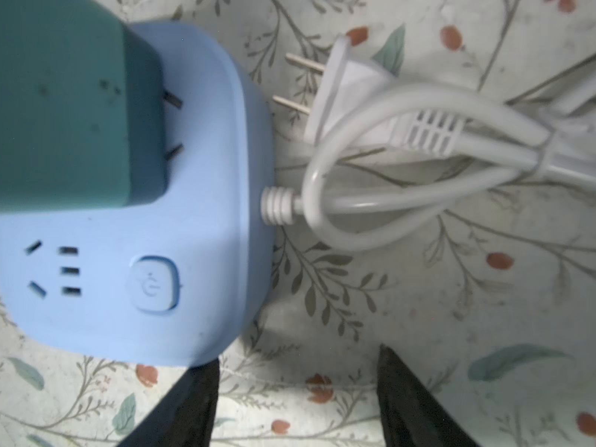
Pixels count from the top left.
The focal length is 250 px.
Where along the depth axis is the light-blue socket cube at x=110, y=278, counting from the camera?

Approximately 7.6 cm

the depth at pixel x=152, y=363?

Approximately 7.7 cm

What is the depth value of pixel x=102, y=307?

Approximately 7.7 cm

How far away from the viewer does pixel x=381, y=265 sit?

Approximately 9.3 cm

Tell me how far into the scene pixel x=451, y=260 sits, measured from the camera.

Approximately 8.8 cm

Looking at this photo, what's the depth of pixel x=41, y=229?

Approximately 7.8 cm

